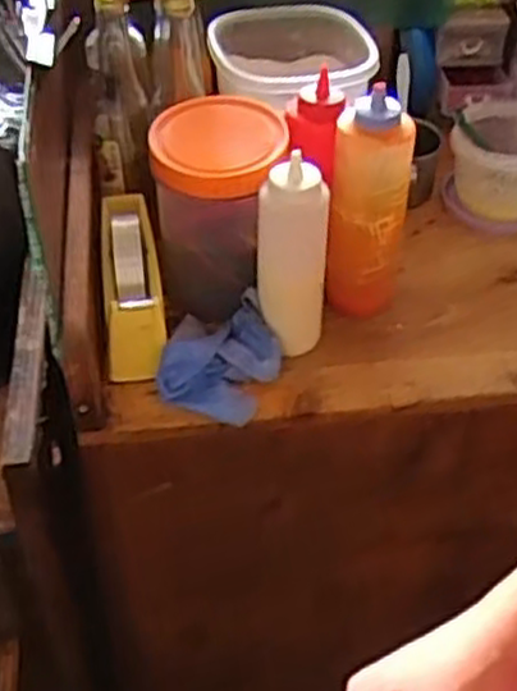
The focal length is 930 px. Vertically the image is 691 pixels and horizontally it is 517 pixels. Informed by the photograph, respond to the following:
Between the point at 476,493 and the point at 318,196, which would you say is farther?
the point at 476,493

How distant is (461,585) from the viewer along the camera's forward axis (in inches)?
41.19

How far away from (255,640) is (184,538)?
202 millimetres

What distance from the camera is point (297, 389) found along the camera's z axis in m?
0.86

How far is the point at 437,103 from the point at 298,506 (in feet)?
1.69

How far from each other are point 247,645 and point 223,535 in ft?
0.66

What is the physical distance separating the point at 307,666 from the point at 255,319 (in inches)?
18.82

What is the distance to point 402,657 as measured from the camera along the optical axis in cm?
49.0

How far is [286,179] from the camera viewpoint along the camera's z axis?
2.535 ft

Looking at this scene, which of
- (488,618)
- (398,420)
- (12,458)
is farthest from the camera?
(398,420)

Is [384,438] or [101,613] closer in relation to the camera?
[384,438]

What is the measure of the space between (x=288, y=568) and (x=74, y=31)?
0.58 m

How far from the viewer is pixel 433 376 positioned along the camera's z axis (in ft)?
2.87

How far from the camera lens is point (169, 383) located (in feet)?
2.76

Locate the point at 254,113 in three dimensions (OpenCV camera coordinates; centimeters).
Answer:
(-0.5, -22.5, 88.9)

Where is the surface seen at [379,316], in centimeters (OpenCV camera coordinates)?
(11.9, -2.9, 91.6)

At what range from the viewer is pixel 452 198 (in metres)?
1.09

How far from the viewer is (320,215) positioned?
78.7 cm

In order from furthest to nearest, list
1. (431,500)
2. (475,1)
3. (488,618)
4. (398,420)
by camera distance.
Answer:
(475,1)
(431,500)
(398,420)
(488,618)

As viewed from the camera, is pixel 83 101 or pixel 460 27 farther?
pixel 460 27

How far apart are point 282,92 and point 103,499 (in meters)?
0.43

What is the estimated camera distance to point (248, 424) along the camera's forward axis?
0.84m

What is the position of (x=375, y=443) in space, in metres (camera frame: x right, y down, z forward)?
(0.110, 0.091, 0.885)
